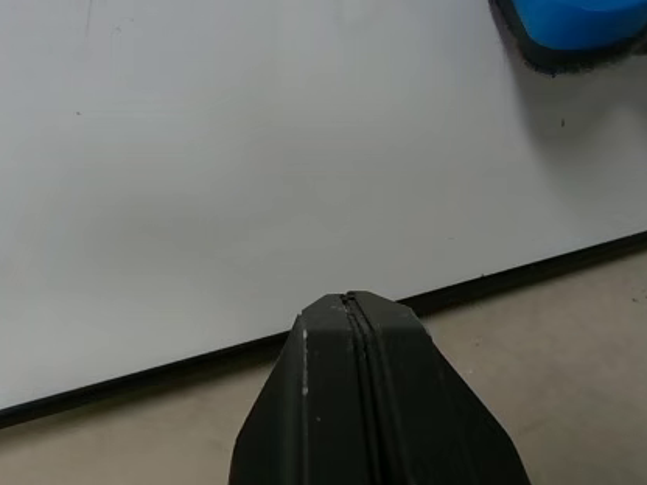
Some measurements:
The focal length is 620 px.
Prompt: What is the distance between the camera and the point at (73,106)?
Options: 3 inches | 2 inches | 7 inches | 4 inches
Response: 4 inches

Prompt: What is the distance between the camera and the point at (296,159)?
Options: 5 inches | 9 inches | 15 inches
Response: 5 inches

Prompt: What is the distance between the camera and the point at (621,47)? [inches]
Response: 5 inches.

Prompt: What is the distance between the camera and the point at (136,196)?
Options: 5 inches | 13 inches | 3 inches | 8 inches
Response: 5 inches

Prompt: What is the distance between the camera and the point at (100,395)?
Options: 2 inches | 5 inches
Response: 5 inches

